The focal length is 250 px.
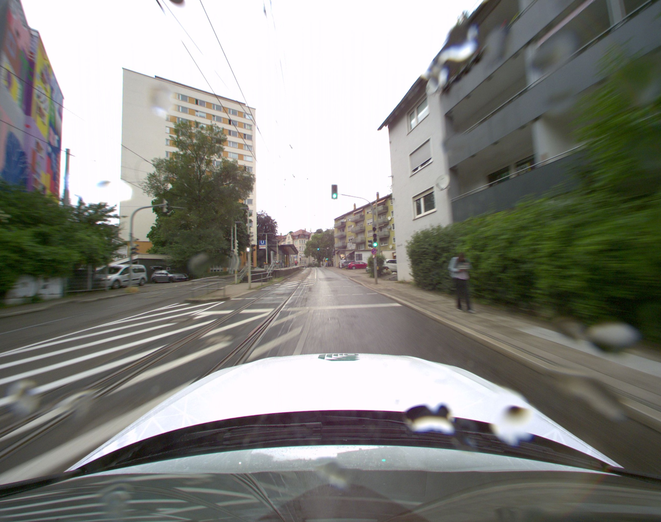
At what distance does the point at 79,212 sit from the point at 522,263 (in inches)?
1001

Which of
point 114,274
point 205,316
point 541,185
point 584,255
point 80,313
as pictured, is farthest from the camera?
point 114,274

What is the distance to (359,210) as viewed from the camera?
6137 centimetres

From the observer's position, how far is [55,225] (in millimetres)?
13046

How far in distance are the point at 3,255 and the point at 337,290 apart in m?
14.3

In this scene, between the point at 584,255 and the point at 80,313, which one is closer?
the point at 584,255

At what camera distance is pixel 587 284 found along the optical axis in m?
4.41

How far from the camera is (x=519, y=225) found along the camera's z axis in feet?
19.4

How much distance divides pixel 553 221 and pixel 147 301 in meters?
15.0

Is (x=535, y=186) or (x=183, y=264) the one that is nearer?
(x=535, y=186)

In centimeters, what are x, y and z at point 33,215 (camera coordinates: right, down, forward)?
(-1561, -224, 1282)

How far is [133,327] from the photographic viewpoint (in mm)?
6394

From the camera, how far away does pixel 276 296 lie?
38.4ft

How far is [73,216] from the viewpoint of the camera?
15415mm

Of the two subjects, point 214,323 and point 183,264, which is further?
point 183,264

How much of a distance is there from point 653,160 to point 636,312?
356 centimetres

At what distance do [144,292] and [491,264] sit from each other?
1959cm

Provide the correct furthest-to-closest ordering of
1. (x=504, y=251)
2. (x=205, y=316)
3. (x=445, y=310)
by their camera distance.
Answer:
(x=205, y=316), (x=445, y=310), (x=504, y=251)

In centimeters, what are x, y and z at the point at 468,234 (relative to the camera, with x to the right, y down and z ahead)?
(419, -77, 775)

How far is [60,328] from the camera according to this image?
6.68 metres

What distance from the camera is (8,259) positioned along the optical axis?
410 inches

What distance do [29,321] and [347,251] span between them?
5649cm

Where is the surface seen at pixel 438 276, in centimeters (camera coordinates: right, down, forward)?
(434, 70, 1040)
